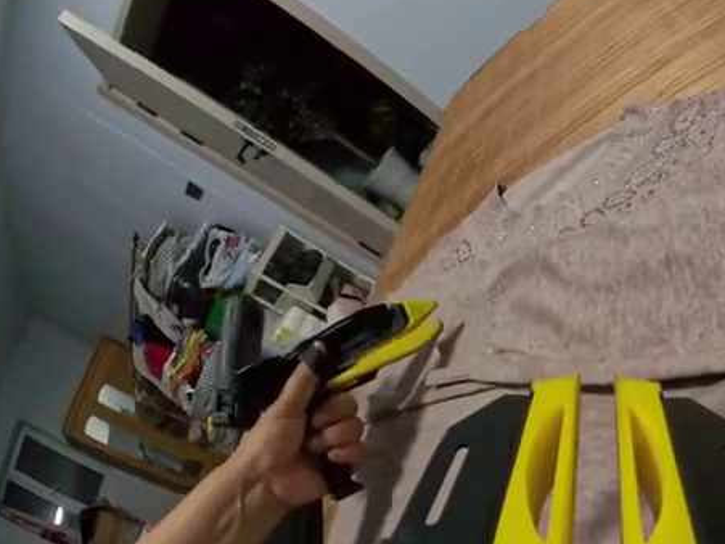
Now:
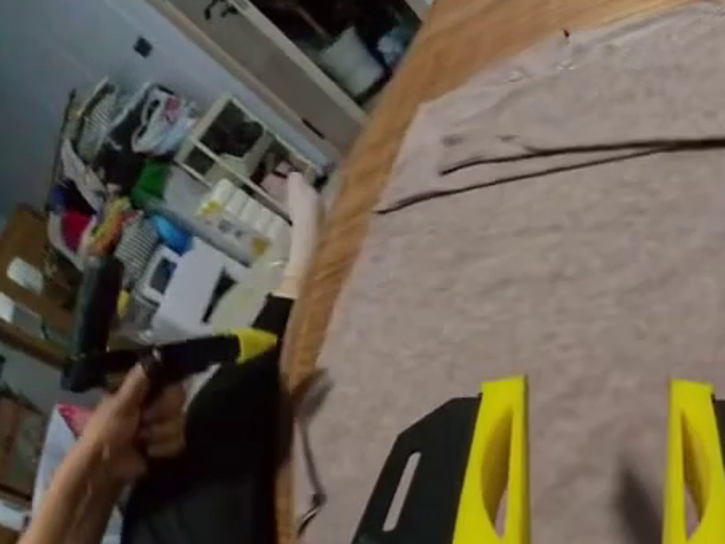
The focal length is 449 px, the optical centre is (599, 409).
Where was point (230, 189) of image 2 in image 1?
[300, 314]
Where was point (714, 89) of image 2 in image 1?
[685, 157]
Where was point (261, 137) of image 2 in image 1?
[322, 264]
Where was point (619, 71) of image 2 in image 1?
[592, 160]
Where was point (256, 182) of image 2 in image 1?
[324, 306]
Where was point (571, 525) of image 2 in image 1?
out of view
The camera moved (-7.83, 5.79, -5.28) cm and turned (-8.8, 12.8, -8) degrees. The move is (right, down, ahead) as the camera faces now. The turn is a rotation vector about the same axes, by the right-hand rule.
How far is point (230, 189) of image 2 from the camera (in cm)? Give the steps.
Same point in image 1: (300, 314)
Lens distortion: too large to triangulate
Depth by eye ≈ 174.1 cm
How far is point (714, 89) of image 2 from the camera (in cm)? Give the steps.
Same point in image 1: (685, 157)
Lens distortion: too large to triangulate
Depth by eye ≈ 35.3 cm
